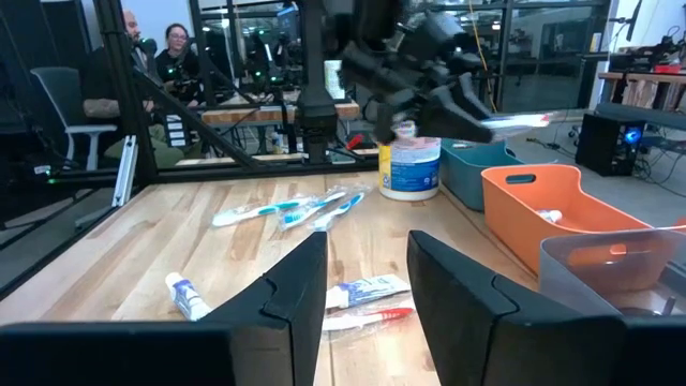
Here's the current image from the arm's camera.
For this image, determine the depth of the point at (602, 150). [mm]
Roughly 2856 mm.
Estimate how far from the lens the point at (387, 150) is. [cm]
The point at (387, 150) sits about 59.2 cm away.
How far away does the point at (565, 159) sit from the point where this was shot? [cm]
About 329.6 cm from the camera.
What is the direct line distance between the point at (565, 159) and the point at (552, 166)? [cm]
It's about 335.2 cm.
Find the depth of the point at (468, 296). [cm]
It's about 6.7 cm away.
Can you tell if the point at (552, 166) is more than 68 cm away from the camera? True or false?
False.
